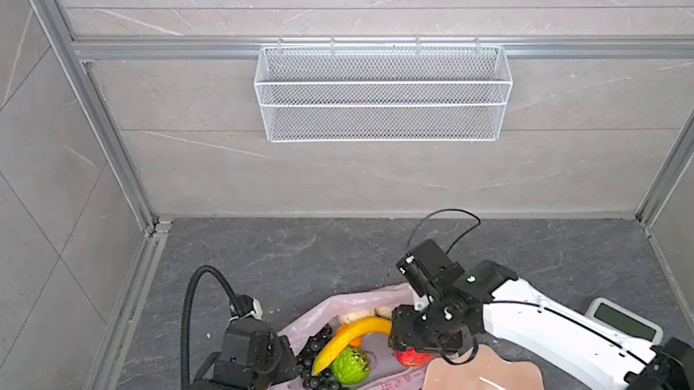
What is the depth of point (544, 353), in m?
0.578
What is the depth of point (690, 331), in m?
1.088
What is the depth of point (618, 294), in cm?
109.7
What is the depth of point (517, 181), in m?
1.203
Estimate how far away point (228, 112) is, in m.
1.048
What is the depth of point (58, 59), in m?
0.925
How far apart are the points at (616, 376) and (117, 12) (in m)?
0.955
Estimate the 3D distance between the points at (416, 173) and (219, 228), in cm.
47.4
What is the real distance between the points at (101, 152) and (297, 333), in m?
0.580
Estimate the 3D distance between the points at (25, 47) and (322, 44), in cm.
47.6
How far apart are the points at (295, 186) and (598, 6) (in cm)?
69.6
